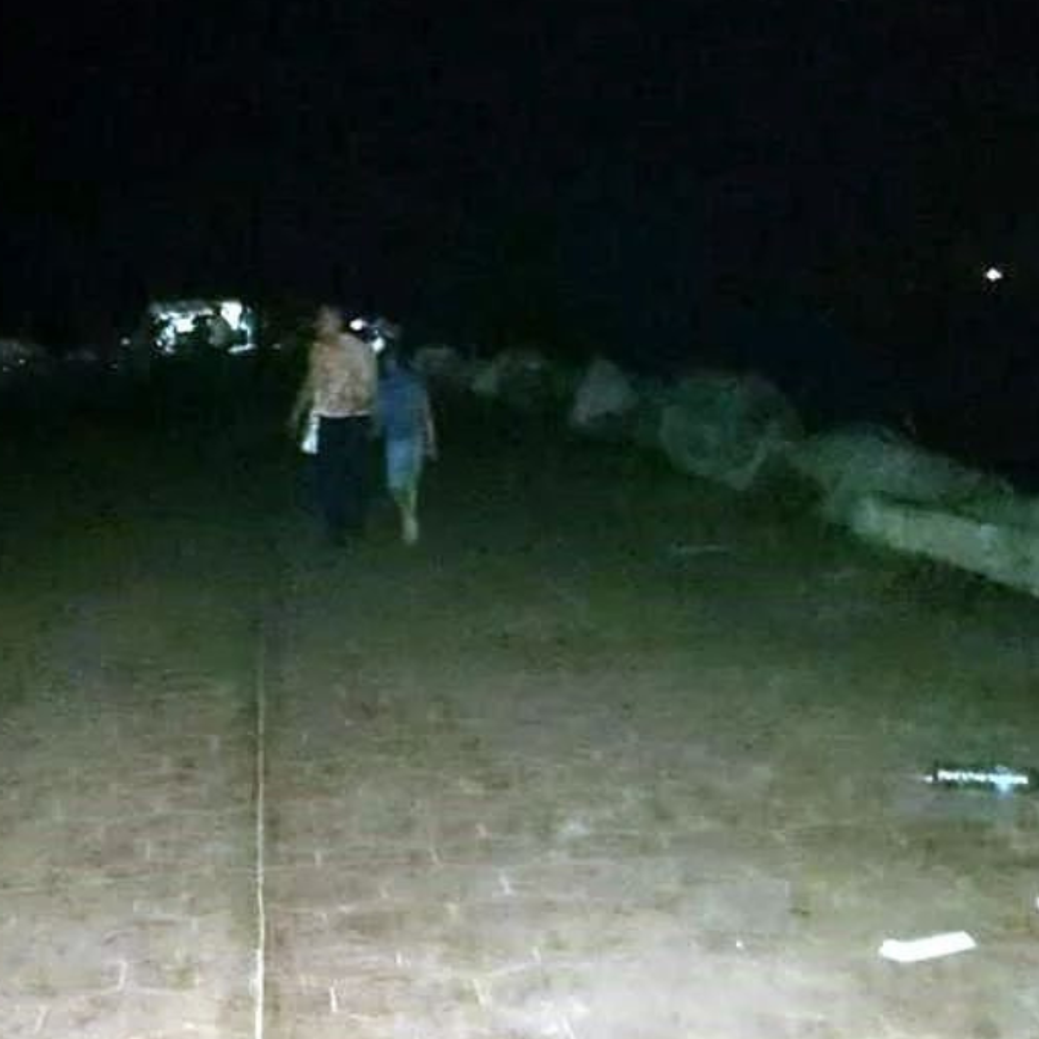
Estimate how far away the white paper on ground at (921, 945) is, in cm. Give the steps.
Edge pixels: (877, 954), (977, 942)
Real size ≈ 32.5 cm
Size in pixels = √((977 - 877)² + (954 - 942)²) = 101 px
Focal length ≈ 2150 px
Distance = focal length × real size / size in pixels = 2150 × 32.5 / 101 = 691.8 cm
